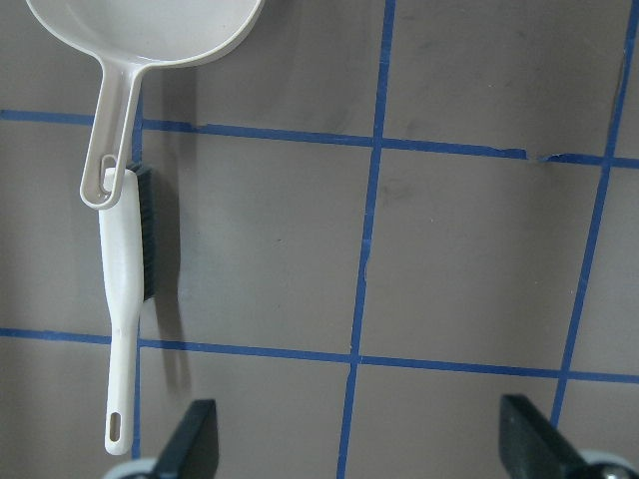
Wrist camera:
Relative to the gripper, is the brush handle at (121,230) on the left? yes
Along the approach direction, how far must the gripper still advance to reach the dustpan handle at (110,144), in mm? 252 mm from the fingertips.
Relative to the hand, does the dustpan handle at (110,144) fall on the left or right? Left, as far as I can tell.
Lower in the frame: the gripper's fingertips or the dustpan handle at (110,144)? The gripper's fingertips are lower in the frame.
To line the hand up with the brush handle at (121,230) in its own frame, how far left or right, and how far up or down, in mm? Go 204 mm to the left and 39 mm up.
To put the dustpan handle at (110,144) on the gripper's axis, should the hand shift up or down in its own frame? Go up.
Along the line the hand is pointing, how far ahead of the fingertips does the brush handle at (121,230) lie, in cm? The brush handle at (121,230): 28.1 cm.
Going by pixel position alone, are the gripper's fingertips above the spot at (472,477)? Yes.
